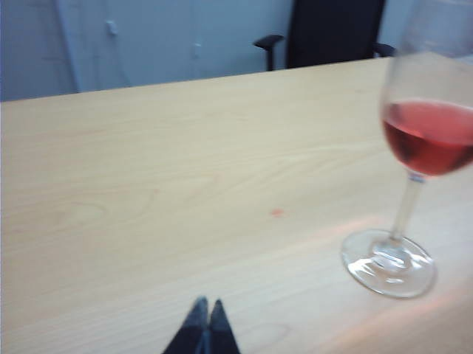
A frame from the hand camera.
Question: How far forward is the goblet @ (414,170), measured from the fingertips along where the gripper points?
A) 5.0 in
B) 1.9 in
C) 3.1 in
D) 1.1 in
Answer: A

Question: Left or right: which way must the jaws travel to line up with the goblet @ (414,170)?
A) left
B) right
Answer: B

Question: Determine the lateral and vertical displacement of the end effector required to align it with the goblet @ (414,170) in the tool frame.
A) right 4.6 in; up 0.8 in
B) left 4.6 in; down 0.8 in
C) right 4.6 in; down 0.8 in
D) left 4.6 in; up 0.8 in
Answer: C

